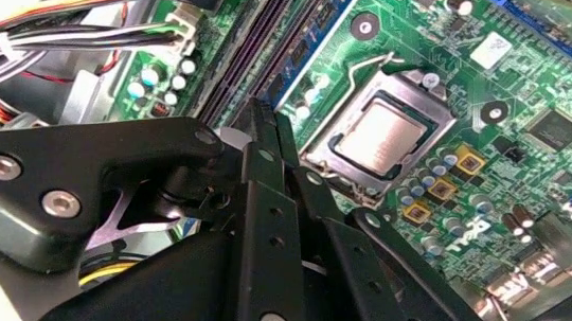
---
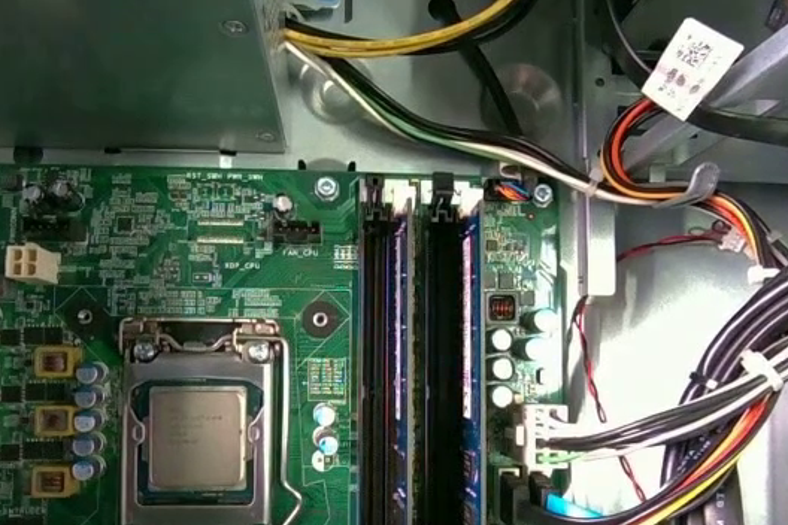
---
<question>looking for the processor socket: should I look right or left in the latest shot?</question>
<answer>left</answer>
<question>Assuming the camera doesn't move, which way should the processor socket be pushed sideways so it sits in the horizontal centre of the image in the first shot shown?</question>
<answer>left</answer>
